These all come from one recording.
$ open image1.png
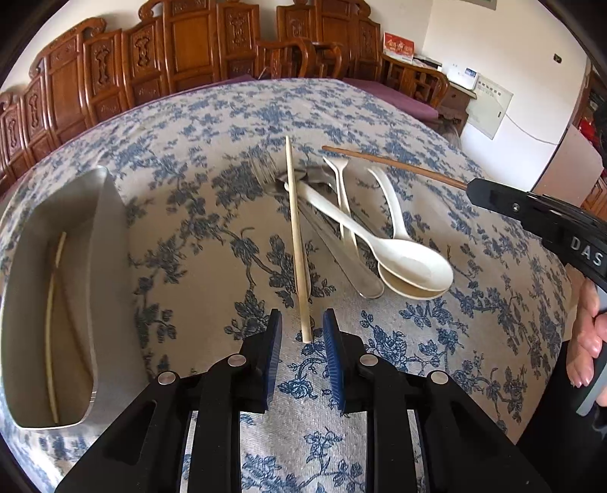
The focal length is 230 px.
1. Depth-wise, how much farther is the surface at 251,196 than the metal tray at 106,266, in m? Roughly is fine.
0.09 meters.
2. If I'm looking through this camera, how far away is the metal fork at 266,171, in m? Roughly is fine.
0.23 meters.
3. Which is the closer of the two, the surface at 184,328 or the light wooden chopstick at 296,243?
The surface at 184,328.
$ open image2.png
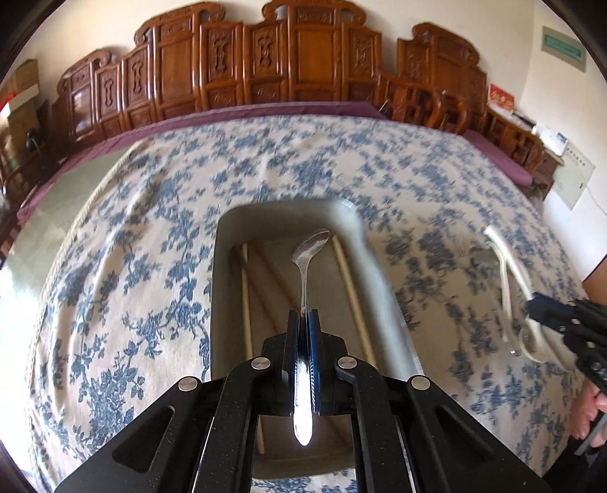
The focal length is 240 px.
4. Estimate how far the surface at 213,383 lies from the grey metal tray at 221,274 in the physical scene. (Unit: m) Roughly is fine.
0.11 meters.
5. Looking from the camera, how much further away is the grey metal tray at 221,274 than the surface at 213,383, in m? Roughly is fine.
0.11 meters.
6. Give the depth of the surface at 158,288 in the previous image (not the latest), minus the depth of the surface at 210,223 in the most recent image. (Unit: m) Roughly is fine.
-0.12 meters.
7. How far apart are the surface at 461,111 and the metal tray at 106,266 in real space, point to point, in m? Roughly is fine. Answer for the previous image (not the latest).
1.88 meters.
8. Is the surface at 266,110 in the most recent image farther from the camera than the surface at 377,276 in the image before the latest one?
Yes.
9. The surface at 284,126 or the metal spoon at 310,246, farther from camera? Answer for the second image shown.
The surface at 284,126.
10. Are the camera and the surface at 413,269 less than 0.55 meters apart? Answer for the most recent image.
Yes.
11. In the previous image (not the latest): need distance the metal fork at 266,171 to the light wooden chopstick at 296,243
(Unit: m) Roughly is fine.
0.11 meters.
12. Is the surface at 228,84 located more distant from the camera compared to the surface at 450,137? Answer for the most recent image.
Yes.
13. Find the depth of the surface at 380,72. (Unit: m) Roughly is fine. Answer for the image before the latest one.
1.09 meters.
